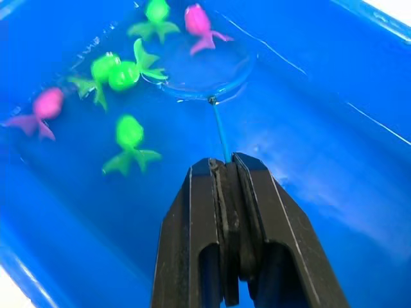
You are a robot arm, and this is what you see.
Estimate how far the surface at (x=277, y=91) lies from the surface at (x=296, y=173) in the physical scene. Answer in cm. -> approximately 5.7 centimeters
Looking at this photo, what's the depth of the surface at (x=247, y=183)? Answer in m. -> approximately 0.070 meters
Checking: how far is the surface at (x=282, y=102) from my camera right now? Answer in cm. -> approximately 17.0 centimeters
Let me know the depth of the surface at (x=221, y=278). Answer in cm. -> approximately 6.0 centimeters
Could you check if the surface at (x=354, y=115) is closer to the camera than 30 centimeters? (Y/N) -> Y
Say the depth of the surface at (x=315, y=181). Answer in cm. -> approximately 15.3 centimeters
